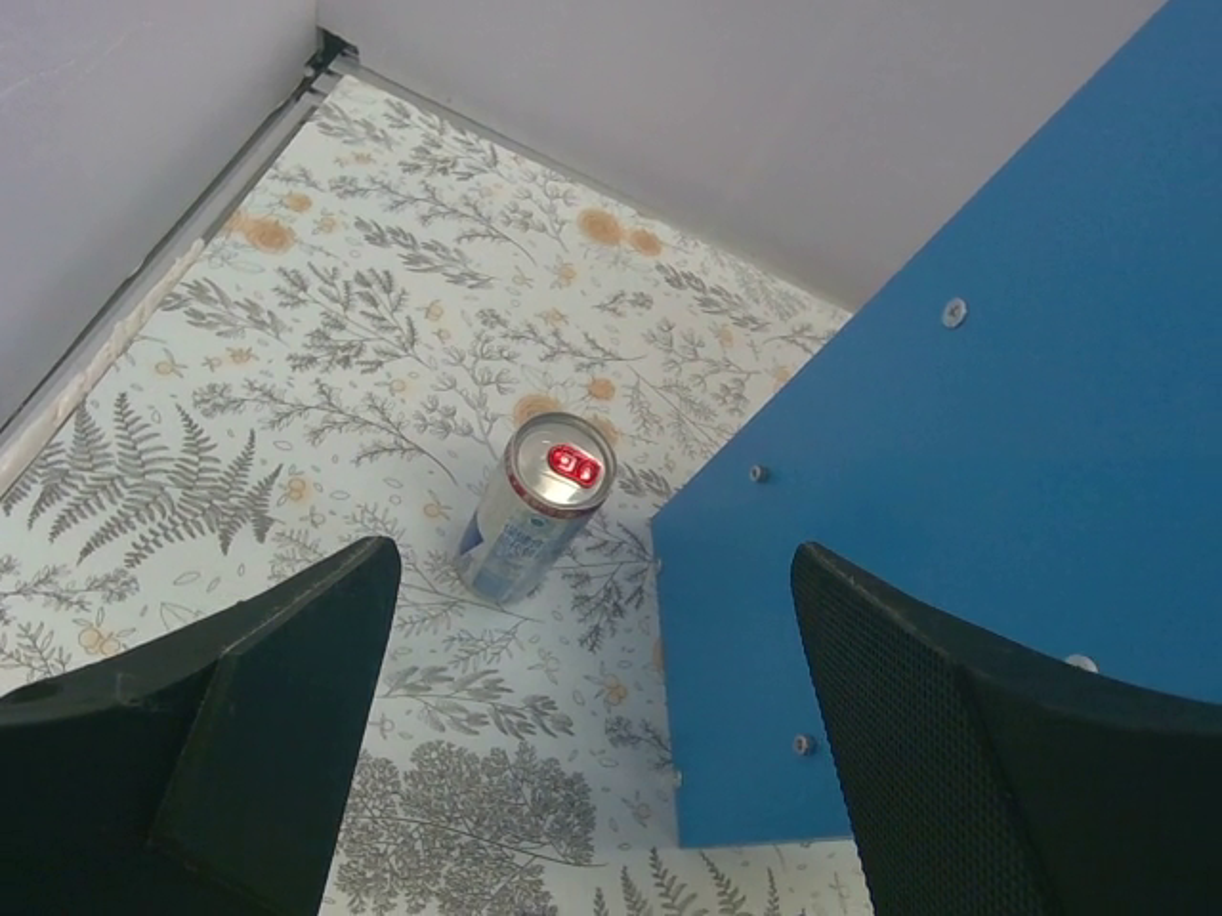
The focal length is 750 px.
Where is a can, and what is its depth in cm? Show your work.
Position in the image: (554, 478)
Endpoints: (491, 475), (572, 539)
Span in pixels = sqrt((572 - 491)^2 + (539 - 475)^2) = 103 px
Physical span ≈ 4.8 cm
Distance from the camera = focal length * physical span / span in pixels = 750 * 4.8 / 103 = 35.0 cm
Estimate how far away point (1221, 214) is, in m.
0.19
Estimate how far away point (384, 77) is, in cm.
63.3
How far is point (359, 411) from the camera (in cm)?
46.7
